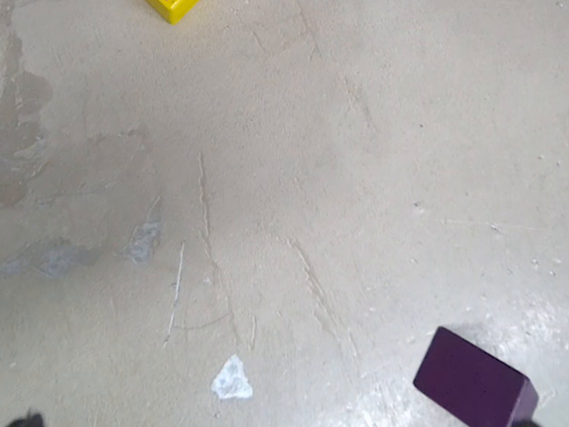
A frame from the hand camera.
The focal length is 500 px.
Query: What's the depth to point (199, 240)?
Result: About 0.242 meters from the camera.
Query: How long would a straight line from point (346, 286) to point (117, 95) be?
Result: Approximately 0.139 meters.
Query: depth from camera for point (117, 95)
Result: Depth: 0.236 meters.
